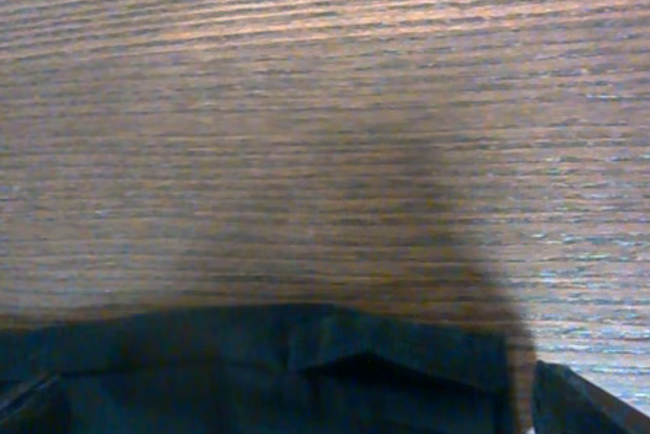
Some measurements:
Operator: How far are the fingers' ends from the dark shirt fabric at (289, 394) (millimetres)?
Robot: 10 mm
